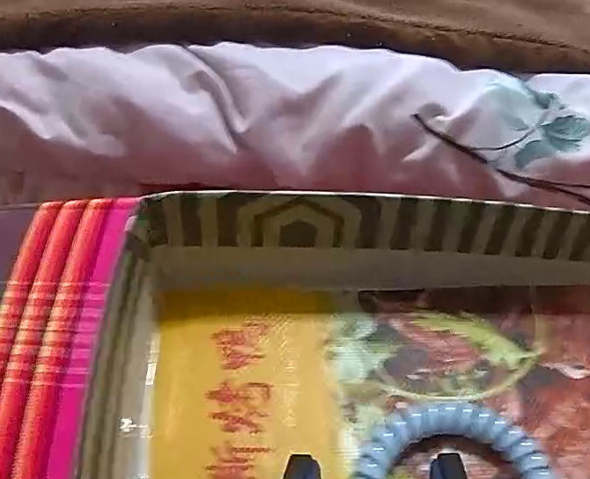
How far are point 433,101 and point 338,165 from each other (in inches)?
3.08

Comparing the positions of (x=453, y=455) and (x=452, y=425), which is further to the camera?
(x=452, y=425)

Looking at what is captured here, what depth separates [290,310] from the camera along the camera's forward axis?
0.528 ft

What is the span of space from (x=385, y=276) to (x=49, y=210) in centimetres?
12.7

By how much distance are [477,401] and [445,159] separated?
0.238 metres

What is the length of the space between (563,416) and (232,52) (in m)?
0.317

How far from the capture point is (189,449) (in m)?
0.130

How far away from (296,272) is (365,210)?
0.029m

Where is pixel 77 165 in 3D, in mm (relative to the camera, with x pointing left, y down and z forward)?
(150, -55, 351)

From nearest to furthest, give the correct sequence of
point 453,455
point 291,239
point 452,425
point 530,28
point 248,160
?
point 453,455 < point 452,425 < point 291,239 < point 248,160 < point 530,28

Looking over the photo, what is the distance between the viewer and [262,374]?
0.478 feet

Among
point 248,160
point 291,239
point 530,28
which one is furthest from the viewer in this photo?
point 530,28

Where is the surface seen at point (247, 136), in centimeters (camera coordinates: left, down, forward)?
(3.2, -6.7, 34.9)

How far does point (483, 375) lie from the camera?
0.479 ft

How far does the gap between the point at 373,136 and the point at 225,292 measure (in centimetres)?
21.1

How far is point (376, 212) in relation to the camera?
153mm

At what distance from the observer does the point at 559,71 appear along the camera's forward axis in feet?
1.333

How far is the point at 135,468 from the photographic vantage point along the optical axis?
124 millimetres

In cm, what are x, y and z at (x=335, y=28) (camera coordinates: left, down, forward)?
(-2.6, -16.2, 39.2)

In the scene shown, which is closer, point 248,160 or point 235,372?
point 235,372

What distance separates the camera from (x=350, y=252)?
0.160 metres

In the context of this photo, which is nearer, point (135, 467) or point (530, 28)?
point (135, 467)

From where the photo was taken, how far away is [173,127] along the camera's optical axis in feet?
1.141
